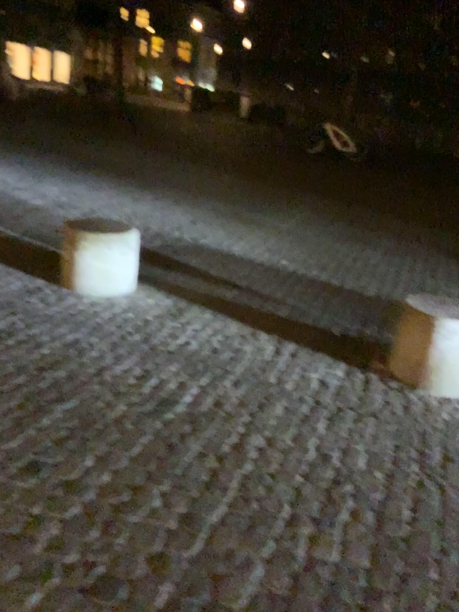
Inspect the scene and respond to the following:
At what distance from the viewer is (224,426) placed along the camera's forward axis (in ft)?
8.41

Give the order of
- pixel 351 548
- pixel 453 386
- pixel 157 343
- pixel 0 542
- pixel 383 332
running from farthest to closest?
1. pixel 383 332
2. pixel 157 343
3. pixel 453 386
4. pixel 351 548
5. pixel 0 542

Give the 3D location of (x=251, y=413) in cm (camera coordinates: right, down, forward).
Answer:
(10, 50, 271)

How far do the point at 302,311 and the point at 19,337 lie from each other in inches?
75.5

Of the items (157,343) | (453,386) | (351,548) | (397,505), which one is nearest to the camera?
(351,548)

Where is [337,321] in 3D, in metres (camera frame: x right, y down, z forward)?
(0.74, 0.11, 3.97)

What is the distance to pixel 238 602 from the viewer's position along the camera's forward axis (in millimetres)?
1671

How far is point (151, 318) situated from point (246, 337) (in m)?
0.60

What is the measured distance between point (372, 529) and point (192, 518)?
2.09 ft

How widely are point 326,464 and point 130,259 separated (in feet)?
6.85

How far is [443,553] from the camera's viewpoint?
6.52 feet

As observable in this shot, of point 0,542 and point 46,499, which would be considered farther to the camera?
point 46,499

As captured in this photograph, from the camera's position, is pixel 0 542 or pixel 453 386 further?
pixel 453 386

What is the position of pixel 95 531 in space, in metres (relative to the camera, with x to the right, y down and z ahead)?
(-0.42, 0.71, 1.84)

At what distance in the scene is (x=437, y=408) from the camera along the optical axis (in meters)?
2.99

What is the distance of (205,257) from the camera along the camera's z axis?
498 cm

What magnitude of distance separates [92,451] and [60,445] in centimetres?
13

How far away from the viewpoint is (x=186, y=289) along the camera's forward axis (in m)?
4.19

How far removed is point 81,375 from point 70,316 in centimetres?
76

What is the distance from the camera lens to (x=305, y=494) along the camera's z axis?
7.16ft

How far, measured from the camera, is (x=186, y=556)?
180 centimetres

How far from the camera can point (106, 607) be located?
160cm
